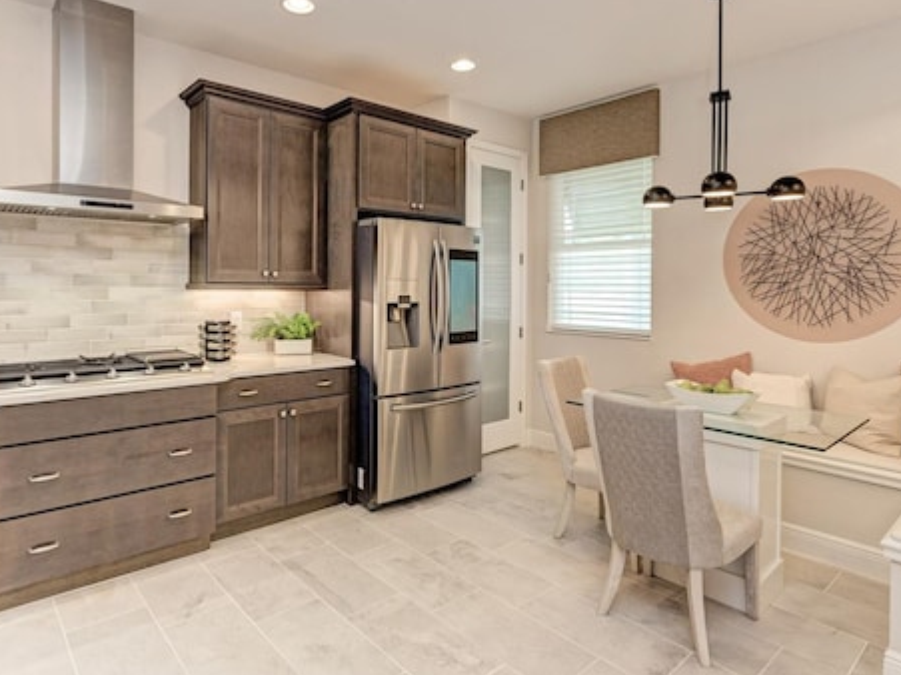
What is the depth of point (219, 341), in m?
3.480
